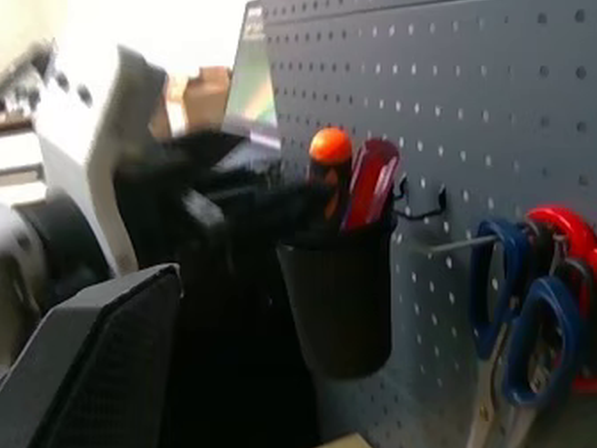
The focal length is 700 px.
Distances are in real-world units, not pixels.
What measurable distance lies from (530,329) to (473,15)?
15.7 cm

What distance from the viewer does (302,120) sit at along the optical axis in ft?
1.971

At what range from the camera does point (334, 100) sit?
1.727ft

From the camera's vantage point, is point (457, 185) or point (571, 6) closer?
point (571, 6)

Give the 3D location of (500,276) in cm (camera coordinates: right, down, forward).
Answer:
(10.7, 2.8, 36.3)

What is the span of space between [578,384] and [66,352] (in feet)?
0.965

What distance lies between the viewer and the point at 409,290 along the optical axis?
484mm

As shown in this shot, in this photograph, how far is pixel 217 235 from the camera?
30.5cm

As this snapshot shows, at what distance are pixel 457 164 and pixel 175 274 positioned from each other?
303 millimetres

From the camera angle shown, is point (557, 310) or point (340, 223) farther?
point (340, 223)

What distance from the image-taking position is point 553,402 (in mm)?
344

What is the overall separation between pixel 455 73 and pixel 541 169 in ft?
0.260

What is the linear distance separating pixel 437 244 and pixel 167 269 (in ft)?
1.113

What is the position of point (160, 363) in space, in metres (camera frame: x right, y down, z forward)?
(-0.019, 0.019, 0.097)

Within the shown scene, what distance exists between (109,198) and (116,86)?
43 mm

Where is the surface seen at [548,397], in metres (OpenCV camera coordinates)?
(0.121, 0.084, 0.331)

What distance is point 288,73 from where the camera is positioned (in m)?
0.607

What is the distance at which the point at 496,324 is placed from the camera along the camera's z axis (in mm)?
359

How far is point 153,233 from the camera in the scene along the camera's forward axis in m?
0.290

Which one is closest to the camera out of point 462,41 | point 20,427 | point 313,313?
point 20,427

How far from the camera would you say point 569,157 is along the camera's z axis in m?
0.302

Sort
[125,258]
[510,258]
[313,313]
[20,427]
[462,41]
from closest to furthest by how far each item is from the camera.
1. [20,427]
2. [125,258]
3. [510,258]
4. [462,41]
5. [313,313]
